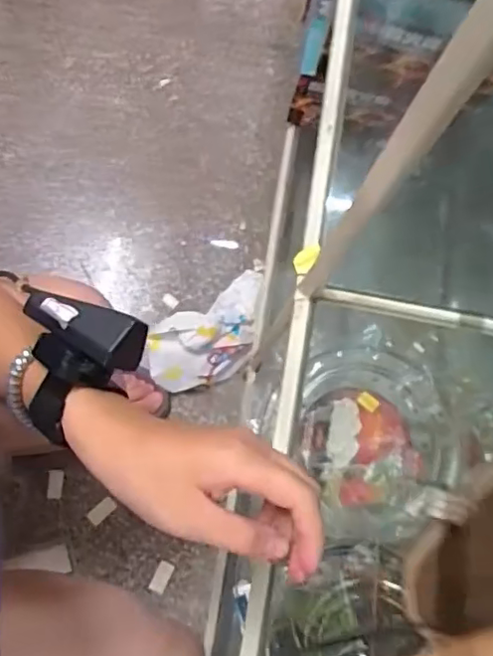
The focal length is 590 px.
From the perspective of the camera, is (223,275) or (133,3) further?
(133,3)

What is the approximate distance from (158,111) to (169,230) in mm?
212

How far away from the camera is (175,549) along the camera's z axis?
81.3 cm

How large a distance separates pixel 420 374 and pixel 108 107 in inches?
25.80

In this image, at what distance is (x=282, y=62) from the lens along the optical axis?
3.274 feet

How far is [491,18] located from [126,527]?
774mm

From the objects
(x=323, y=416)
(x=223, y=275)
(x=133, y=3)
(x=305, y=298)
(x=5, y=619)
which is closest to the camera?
(x=305, y=298)

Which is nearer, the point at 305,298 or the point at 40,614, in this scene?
the point at 305,298

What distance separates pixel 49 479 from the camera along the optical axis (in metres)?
0.811

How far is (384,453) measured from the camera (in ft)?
2.301

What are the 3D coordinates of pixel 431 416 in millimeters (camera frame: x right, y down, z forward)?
(223, 108, 720)

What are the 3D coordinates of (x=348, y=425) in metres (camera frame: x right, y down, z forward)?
(0.122, 0.118, 0.710)

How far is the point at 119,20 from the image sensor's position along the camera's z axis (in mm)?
1013

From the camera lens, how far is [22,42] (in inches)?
38.98

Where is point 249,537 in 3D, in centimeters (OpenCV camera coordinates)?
(0.1, 10.2, 28.4)

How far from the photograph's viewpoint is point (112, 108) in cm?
96.6

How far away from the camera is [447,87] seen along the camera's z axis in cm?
20.7

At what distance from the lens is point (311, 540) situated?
0.293 m

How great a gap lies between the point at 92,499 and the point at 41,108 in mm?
638

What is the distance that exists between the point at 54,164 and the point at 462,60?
850mm

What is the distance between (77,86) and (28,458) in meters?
0.609

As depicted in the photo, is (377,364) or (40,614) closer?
(40,614)

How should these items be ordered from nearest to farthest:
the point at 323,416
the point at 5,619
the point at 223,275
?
the point at 5,619, the point at 323,416, the point at 223,275
